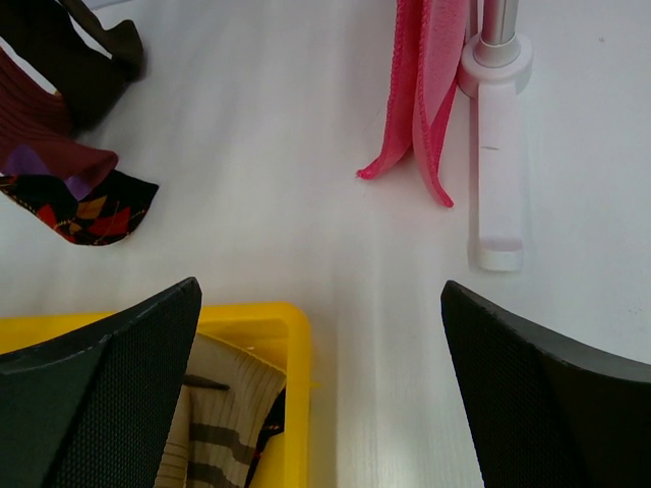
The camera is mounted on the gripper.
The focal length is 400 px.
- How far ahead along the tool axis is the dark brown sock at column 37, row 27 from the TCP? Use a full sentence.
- To be level with the dark brown sock at column 37, row 27, the gripper must still advance 33.1 cm.
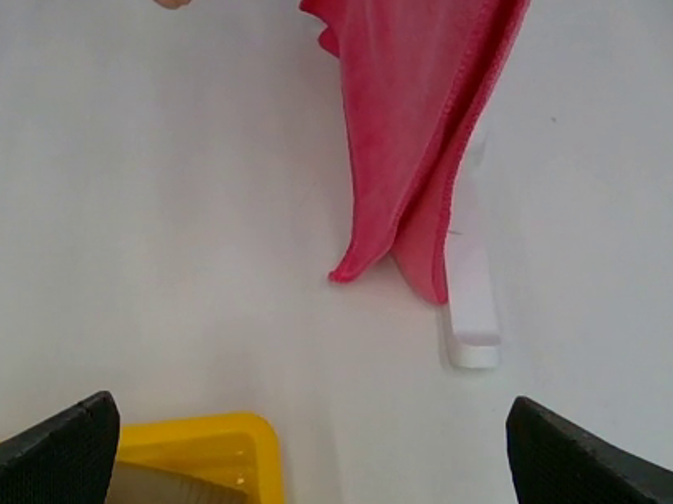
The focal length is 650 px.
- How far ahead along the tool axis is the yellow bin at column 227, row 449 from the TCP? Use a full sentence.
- To be level with the yellow bin at column 227, row 449, the gripper must still advance 9.6 cm.
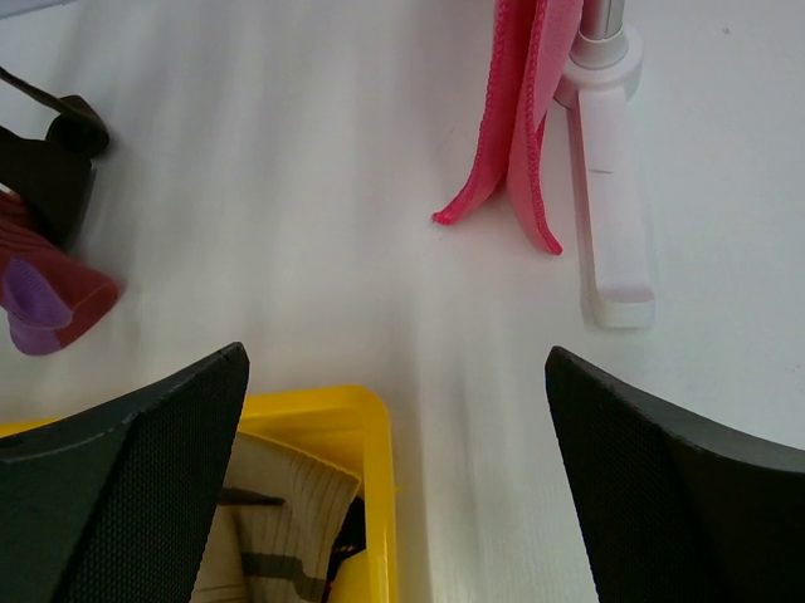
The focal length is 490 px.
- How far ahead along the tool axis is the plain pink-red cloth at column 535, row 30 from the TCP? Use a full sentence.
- To be level with the plain pink-red cloth at column 535, row 30, the gripper must still advance 9.7 cm.
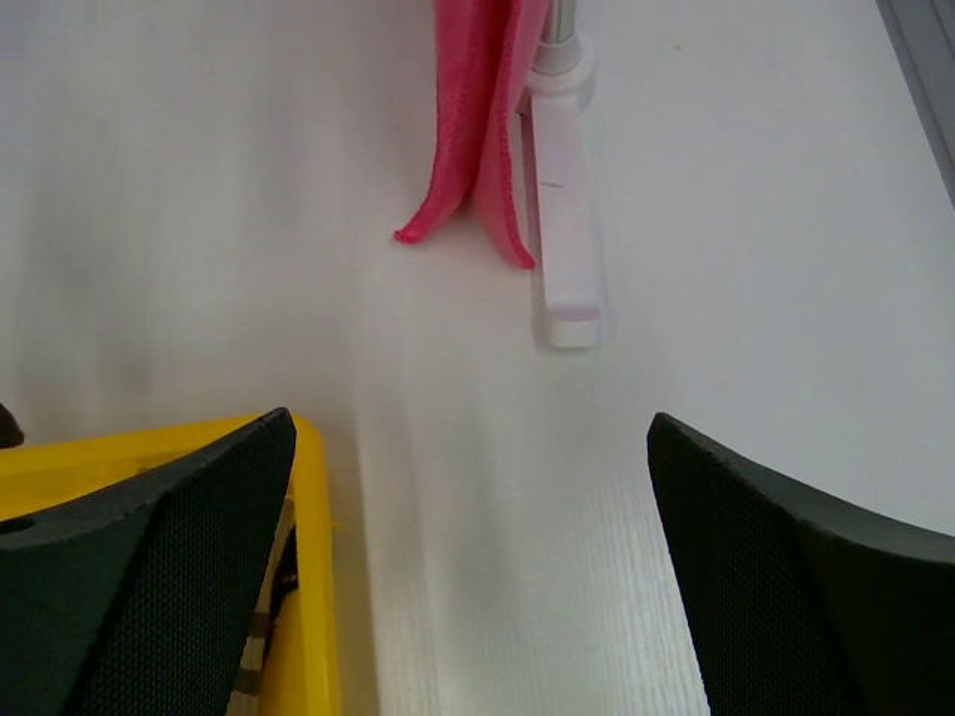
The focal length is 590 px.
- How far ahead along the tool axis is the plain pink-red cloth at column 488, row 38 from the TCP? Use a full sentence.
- To be level with the plain pink-red cloth at column 488, row 38, the gripper must still advance 12.8 cm.
